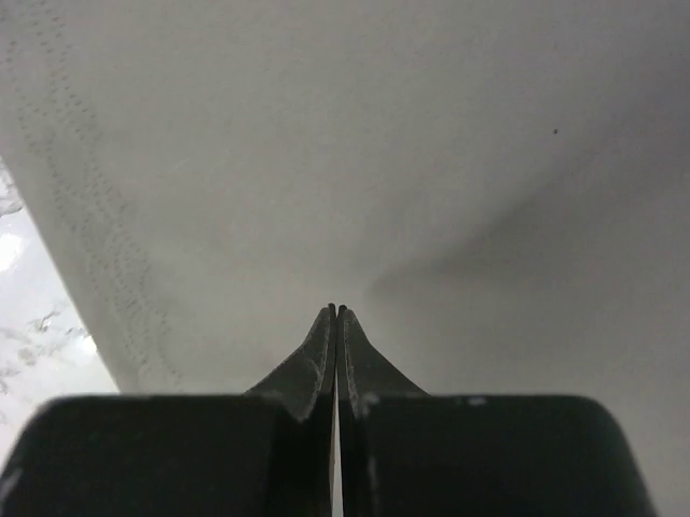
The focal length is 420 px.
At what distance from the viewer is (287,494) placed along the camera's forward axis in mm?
45

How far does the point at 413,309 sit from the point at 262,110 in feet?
0.316

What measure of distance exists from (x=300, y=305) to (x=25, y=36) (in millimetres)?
155

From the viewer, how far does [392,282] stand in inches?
6.63

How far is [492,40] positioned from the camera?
129 mm

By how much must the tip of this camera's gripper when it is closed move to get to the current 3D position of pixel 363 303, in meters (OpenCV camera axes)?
(0.010, -0.003, 0.026)

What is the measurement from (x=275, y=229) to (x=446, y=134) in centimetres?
7.6

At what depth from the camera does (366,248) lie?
16.6cm

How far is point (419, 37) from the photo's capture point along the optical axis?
0.436 feet

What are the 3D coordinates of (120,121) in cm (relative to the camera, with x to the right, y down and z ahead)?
(-9.1, -5.7, 17.1)

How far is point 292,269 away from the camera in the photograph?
6.99 inches

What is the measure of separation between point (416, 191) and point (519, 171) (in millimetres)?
35

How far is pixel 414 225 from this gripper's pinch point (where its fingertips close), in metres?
0.045

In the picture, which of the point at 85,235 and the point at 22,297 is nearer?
the point at 85,235

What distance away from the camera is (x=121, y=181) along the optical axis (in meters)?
0.182

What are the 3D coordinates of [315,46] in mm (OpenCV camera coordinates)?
(-9, -72, 142)

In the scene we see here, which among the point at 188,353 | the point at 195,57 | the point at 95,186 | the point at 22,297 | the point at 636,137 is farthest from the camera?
the point at 22,297

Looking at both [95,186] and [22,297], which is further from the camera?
[22,297]

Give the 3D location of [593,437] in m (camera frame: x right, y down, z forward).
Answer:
(0.019, 0.014, 0.032)

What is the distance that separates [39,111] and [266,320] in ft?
0.435

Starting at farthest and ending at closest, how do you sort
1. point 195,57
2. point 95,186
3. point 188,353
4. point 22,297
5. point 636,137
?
point 22,297
point 188,353
point 95,186
point 195,57
point 636,137

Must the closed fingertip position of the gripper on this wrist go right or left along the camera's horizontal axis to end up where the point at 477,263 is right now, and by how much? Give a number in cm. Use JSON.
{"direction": "right", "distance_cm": 5.2}

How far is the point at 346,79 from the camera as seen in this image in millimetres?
143

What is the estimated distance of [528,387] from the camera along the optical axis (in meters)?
0.172

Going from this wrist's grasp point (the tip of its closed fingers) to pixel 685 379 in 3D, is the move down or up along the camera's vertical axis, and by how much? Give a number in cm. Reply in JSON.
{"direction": "down", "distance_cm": 2.4}

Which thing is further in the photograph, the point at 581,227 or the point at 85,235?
the point at 85,235

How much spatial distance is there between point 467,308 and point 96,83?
0.566 ft
